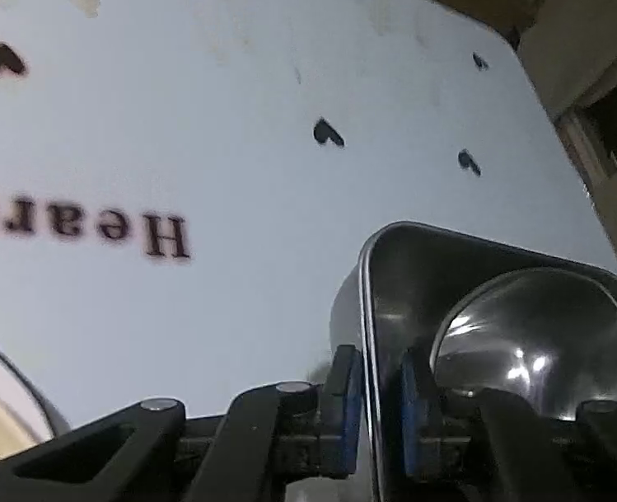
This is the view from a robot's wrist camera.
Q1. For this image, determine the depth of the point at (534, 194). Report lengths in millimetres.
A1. 603 millimetres

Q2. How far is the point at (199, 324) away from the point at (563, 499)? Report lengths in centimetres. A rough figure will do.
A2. 27 centimetres

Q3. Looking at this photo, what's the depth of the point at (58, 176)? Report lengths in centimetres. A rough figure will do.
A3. 31 centimetres

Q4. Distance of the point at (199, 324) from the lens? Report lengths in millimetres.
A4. 319 millimetres

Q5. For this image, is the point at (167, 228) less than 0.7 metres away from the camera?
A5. Yep

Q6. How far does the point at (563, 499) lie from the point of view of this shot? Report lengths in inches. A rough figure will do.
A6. 3 inches

